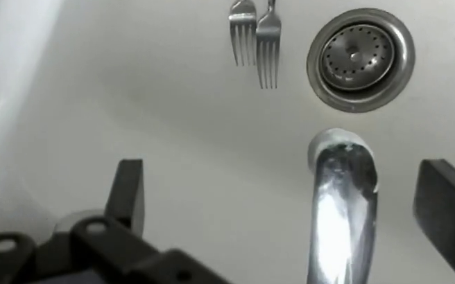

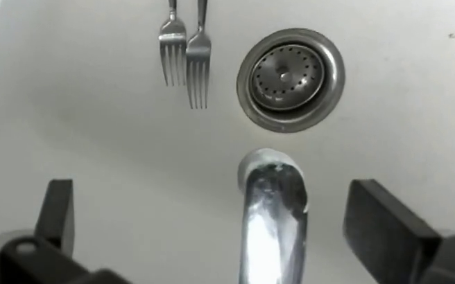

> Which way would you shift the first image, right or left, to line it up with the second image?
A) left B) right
A)
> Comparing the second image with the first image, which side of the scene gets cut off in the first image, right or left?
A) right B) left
A)
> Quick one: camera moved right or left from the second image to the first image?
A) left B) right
A)
